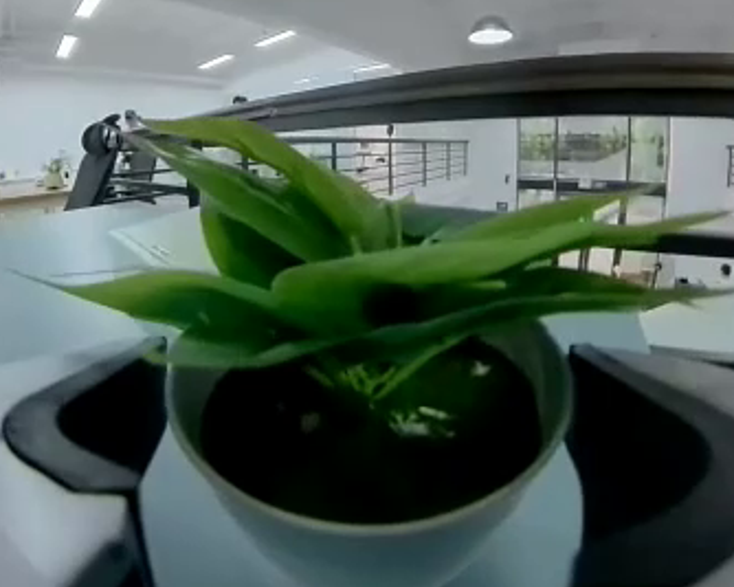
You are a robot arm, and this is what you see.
- distance from camera to the spot at x=420, y=36?
[A] 7.89m
[B] 4.19m
- B
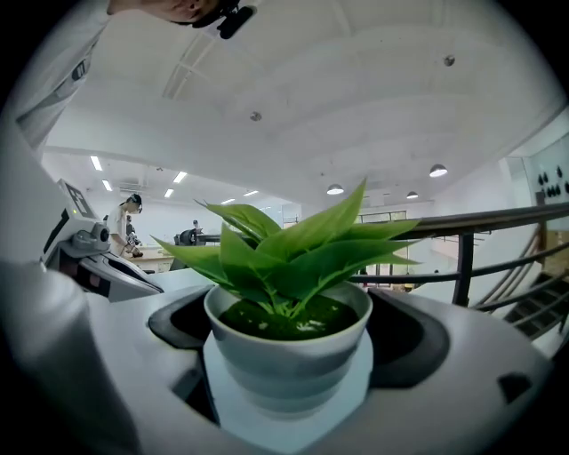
- distance from camera to the spot at x=209, y=117?
[A] 2.07m
[B] 3.03m
- A
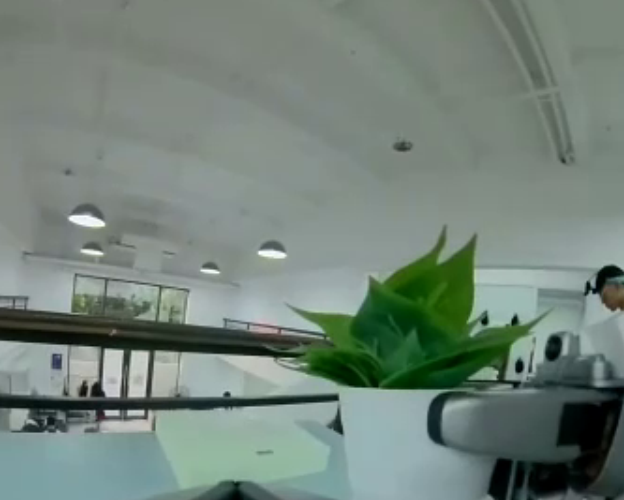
- distance from camera to the spot at x=162, y=94?
[A] 3.12m
[B] 6.42m
[C] 0.74m
[D] 1.52m
- A
